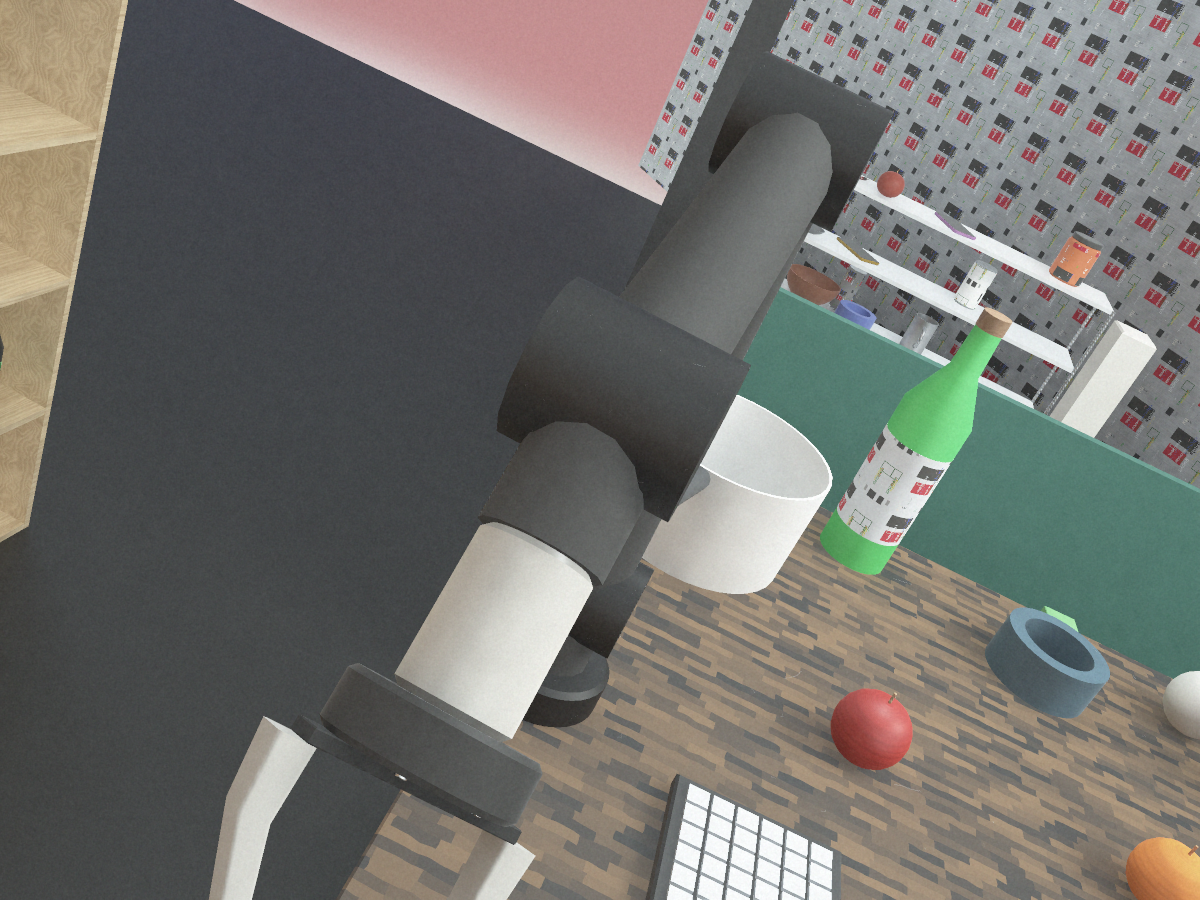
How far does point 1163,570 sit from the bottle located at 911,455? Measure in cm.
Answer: 69.8
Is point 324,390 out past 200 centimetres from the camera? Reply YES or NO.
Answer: YES
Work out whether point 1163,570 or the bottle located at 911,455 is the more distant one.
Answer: point 1163,570
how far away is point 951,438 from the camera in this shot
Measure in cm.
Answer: 111.5
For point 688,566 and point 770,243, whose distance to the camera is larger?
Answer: point 688,566
